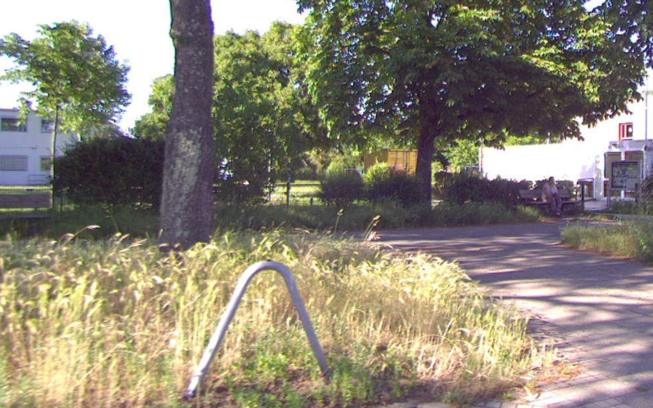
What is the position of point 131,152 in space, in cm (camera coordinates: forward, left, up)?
(1509, 430, 112)

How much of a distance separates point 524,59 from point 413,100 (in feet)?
12.0

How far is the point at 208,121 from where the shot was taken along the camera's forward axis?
6784mm

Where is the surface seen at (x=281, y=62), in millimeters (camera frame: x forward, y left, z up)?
(31211, 2109, 6534)

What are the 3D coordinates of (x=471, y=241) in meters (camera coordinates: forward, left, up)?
(11.76, -2.70, -0.68)

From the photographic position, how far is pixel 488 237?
40.9 feet

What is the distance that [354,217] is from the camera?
49.6 feet

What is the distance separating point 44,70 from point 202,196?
13.8 meters

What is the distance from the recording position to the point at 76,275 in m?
5.47

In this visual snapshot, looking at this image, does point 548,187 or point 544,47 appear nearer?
point 544,47

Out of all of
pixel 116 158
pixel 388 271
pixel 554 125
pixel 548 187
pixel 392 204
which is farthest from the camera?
pixel 554 125

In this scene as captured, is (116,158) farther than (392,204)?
No

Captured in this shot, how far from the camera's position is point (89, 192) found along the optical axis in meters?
14.8

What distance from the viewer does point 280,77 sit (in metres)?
32.1

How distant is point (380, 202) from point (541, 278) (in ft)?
28.1

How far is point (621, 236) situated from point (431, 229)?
4.39 m

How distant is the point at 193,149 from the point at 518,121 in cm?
1553

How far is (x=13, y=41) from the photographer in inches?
736

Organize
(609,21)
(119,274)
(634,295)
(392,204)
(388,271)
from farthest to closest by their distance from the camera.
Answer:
(392,204), (609,21), (634,295), (388,271), (119,274)

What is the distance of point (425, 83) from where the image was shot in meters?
20.4

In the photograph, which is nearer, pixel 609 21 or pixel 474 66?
pixel 609 21

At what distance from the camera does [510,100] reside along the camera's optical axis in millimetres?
16950

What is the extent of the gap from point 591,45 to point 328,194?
8.48 metres
